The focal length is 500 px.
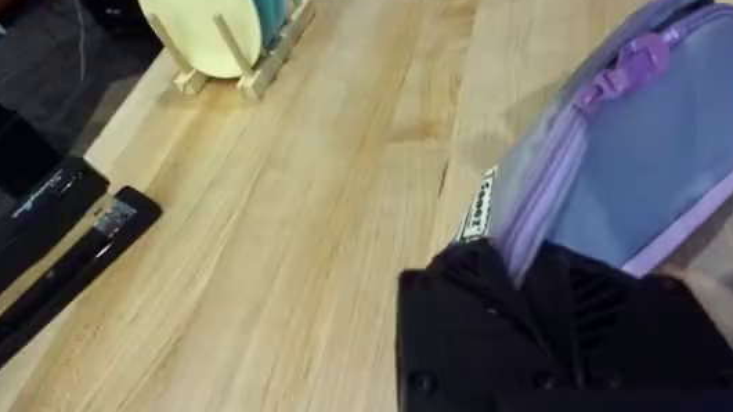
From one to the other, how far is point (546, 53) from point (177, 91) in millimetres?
323

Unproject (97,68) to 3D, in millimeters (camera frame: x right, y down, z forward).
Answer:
(-1173, -601, 2266)

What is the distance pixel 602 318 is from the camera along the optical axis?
0.13 m

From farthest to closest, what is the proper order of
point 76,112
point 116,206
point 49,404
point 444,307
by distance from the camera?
point 76,112, point 116,206, point 49,404, point 444,307

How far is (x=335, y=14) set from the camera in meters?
0.49

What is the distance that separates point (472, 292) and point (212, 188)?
0.905 feet

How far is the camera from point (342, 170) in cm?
35.7

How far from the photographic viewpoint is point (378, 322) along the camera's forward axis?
27.7 centimetres

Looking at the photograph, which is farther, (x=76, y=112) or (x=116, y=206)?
(x=76, y=112)

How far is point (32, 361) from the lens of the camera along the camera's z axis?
322 mm

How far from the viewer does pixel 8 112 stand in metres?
1.19

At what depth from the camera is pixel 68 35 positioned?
255.2 centimetres

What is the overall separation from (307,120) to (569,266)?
283 millimetres

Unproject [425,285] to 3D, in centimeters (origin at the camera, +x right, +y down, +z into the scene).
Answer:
(1.8, 2.5, 15.4)

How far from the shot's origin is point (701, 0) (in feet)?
0.76

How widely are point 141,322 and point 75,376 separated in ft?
0.15

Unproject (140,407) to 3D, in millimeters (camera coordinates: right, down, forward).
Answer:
(-125, 111, 283)

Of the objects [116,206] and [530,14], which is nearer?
[116,206]

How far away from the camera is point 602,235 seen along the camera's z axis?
0.22m

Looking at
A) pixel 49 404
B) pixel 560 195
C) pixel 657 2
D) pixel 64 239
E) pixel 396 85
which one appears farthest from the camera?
pixel 396 85

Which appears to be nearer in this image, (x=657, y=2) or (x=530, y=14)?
(x=657, y=2)

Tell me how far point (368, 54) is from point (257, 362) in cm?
27.3

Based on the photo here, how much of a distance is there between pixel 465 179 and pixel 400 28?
0.19 meters
